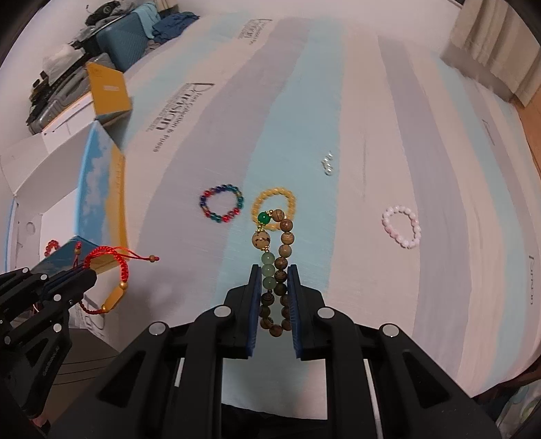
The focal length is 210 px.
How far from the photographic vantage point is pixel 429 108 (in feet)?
1.430

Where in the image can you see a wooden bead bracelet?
[283, 257]

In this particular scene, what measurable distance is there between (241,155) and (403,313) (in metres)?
0.359

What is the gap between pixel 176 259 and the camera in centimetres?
27.5

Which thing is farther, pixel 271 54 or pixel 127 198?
pixel 271 54

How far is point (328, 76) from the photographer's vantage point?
0.469 m

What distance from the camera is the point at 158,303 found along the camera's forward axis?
250mm

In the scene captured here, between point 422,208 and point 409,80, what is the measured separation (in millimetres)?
539

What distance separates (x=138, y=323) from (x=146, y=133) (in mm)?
382

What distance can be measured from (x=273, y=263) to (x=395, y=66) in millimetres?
843

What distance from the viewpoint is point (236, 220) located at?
298mm

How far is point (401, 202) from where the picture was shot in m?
0.306

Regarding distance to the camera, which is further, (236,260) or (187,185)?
(187,185)

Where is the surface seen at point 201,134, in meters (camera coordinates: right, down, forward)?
(-0.134, -0.164, 0.372)

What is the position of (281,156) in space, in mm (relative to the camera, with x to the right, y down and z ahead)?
(19, -107, 345)

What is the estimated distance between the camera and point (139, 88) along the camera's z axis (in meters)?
0.483

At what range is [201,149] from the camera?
0.355 meters
